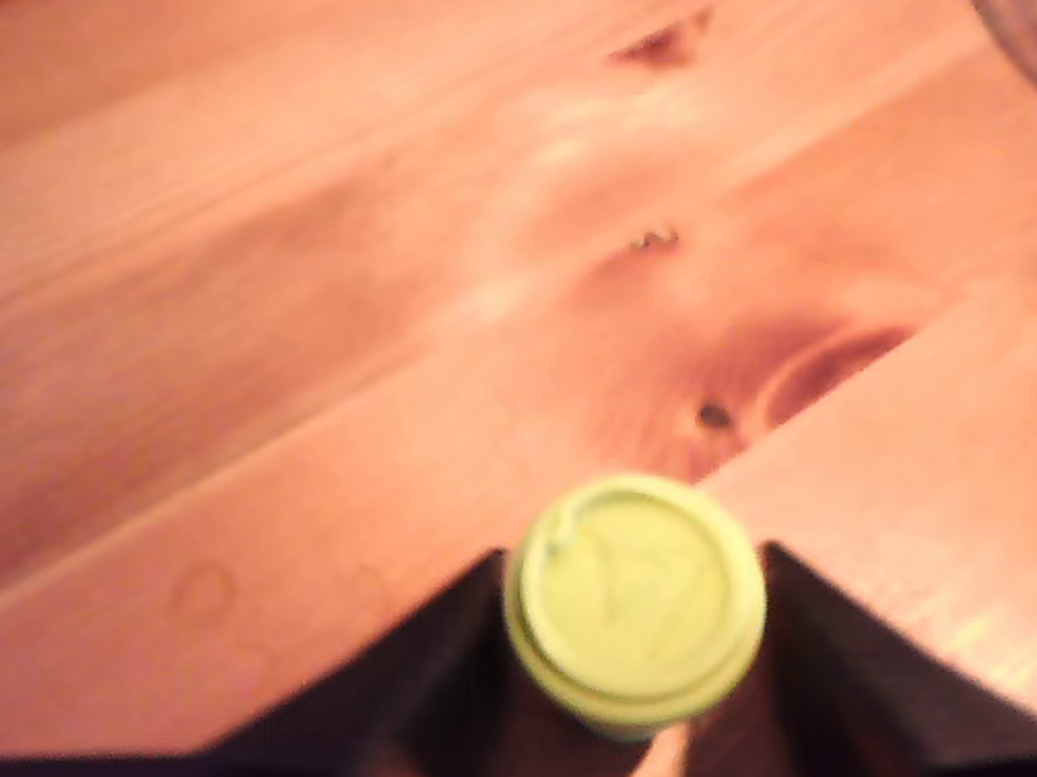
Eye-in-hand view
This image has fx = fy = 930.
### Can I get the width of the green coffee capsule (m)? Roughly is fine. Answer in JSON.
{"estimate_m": 0.03}

